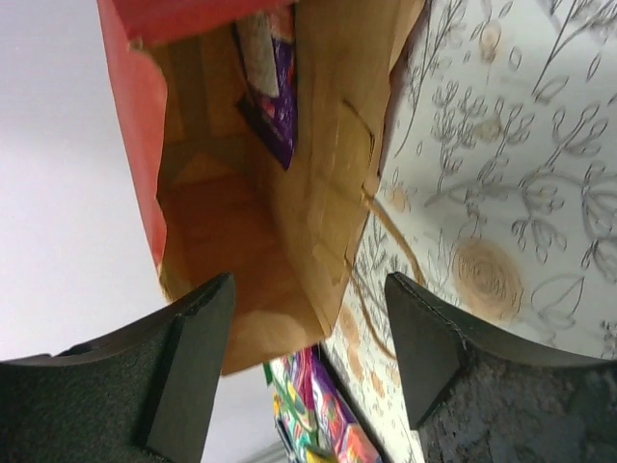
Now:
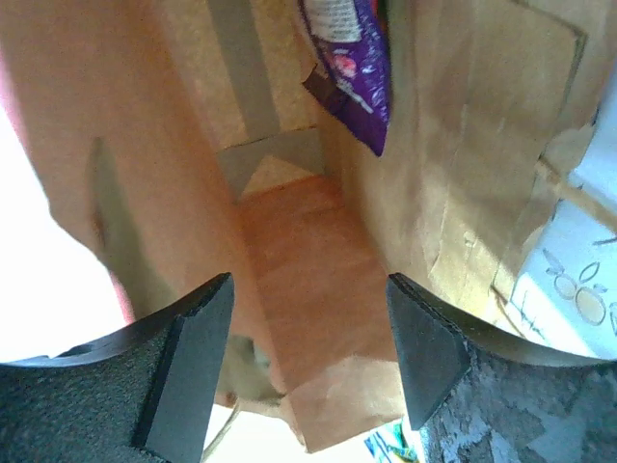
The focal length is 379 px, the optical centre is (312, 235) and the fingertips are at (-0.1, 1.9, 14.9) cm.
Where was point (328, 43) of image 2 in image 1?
[259, 91]
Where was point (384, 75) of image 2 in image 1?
[292, 122]
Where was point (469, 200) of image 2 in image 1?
[334, 205]
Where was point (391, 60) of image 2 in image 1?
[298, 114]
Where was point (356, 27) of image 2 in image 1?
[277, 88]
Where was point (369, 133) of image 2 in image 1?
[280, 154]
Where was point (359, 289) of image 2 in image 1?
[264, 265]
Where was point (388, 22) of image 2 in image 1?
[297, 91]
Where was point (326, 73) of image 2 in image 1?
[254, 105]
